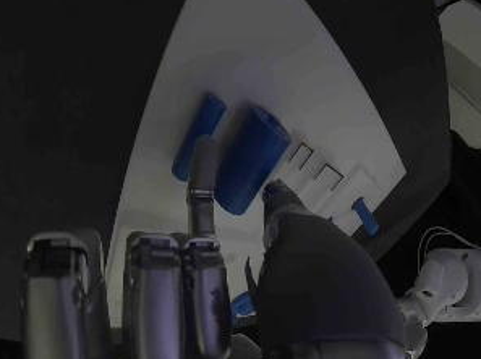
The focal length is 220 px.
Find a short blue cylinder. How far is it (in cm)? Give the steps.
Pixel: (259, 139)
Opposite edges: (228, 151), (271, 172)
Apparent span = √((271 − 228)² + (172 − 151)²) = 48 px
Actual span ≈ 3.1 cm
Distance = focal length × actual span ÷ apparent span = 220 × 3.1 ÷ 48 = 14.2 cm
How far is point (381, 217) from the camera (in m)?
0.389
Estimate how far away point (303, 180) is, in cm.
19.5
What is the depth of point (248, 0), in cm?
10.2
